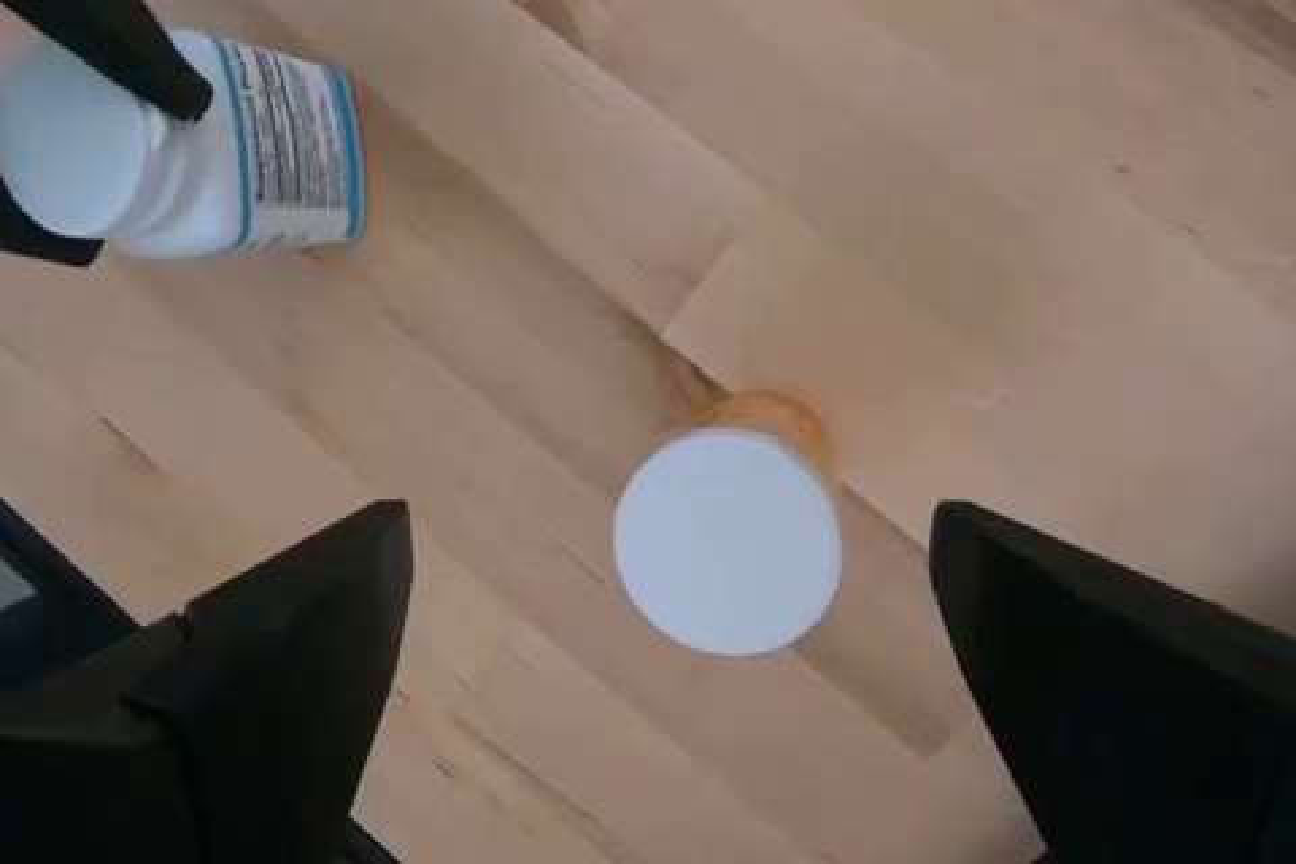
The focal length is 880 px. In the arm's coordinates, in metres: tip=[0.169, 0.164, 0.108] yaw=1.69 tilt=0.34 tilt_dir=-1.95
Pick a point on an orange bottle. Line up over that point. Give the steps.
Orange bottle: at (733, 535)
Spot straight below the gripper: (751, 418)
Offset right in the picture: about -0.002 m
Offset up in the picture: about -0.022 m
Picture right, in the arm's axes = (cos(yaw), sin(yaw)) = (cos(1.69), sin(1.69)) = (-0.119, 0.993)
Picture up, in the arm's axes = (-sin(yaw), cos(yaw)) = (-0.993, -0.119)
Move = offset right * picture right + offset up * picture up = -0.002 * (-0.119, 0.993) + (-0.022) * (-0.993, -0.119) = (0.022, 0.001) m
Target = tip + move = (0.169, 0.164) + (0.022, 0.001) = (0.191, 0.165) m
Distance to move = sqrt(0.022^2 + 0.001^2) = 0.022 m
Already lined up (within 0.02 m)? 0.022 >= 0.02, so no
